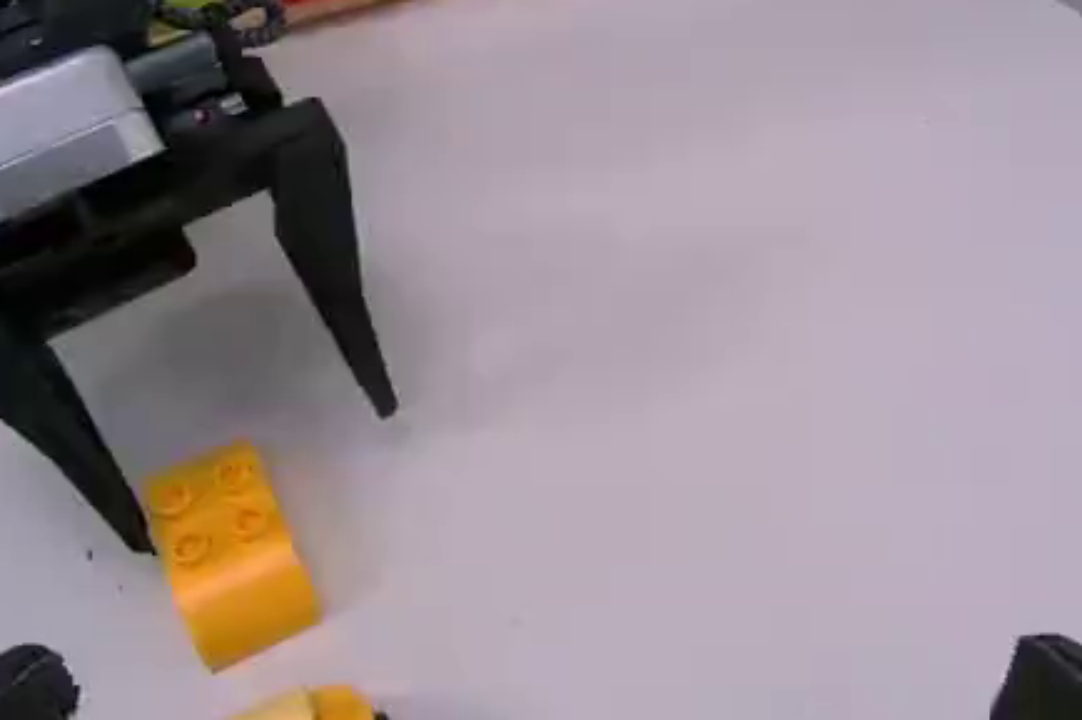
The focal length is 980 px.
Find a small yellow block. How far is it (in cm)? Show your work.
Position in the image: (235, 569)
Edges: (191, 465), (264, 645)
Size in the image = √((264 - 191)² + (645 - 465)²) = 194 px
Real size ≈ 5.3 cm
Distance from the camera = focal length × real size / size in the image = 980 × 5.3 / 194 = 26.8 cm
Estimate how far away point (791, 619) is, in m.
0.256
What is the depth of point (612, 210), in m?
0.360
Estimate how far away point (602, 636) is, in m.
0.255
